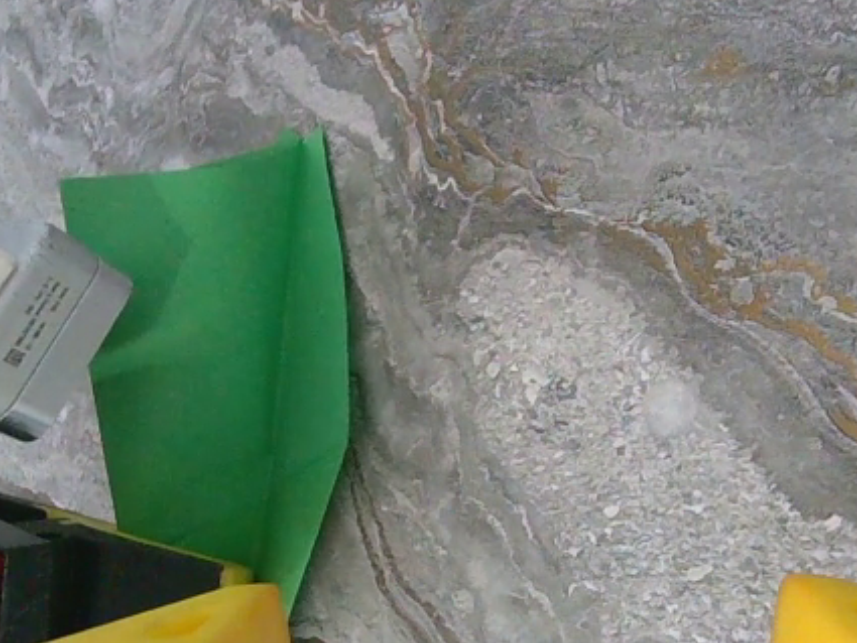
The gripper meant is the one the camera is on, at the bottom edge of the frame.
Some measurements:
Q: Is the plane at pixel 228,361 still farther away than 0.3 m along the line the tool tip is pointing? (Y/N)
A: N
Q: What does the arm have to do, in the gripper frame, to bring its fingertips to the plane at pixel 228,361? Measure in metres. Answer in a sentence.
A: Move 0.087 m to the left, 0.037 m down and 0.134 m forward.
